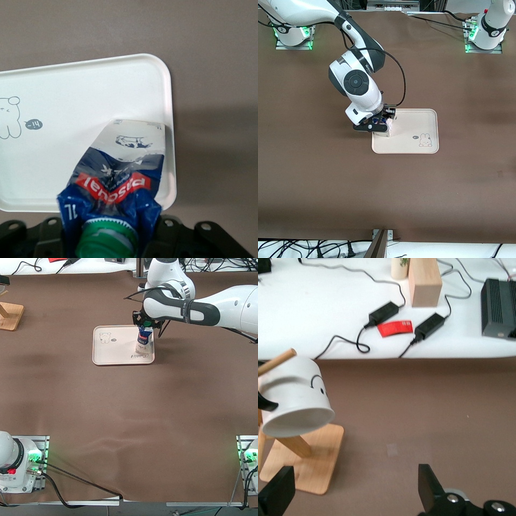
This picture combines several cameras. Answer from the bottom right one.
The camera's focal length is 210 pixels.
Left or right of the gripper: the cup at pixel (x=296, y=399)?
Left, as far as I can tell.

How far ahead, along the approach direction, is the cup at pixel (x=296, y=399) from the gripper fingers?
Still 3.6 inches.

